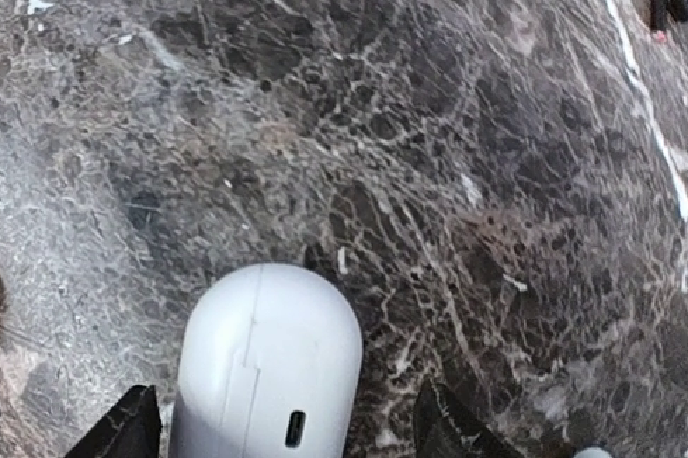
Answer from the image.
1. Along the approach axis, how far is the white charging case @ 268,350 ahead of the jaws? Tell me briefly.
Roughly 0.3 in ahead of the tips.
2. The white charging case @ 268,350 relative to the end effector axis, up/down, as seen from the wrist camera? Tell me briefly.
0.5 in up in the tool frame.
